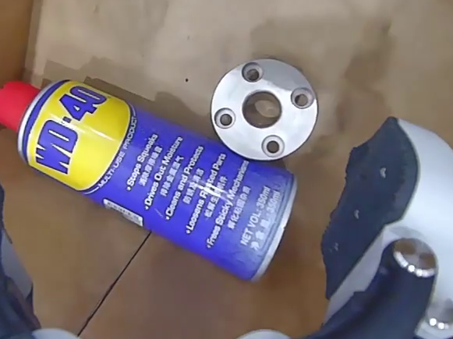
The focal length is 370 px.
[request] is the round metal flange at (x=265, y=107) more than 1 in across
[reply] yes
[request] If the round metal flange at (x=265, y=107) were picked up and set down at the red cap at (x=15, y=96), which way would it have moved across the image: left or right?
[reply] left
